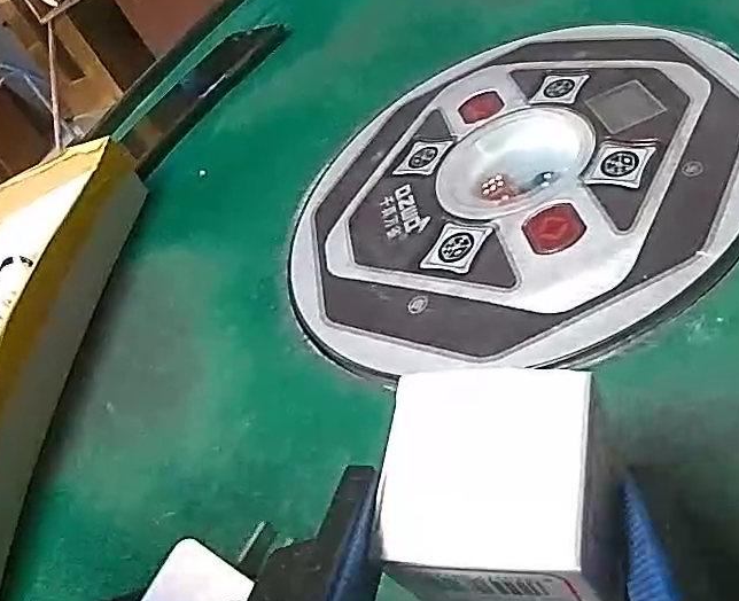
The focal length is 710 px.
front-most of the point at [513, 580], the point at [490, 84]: The point at [513, 580]
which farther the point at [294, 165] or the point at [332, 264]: The point at [294, 165]
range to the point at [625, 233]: 0.204 m
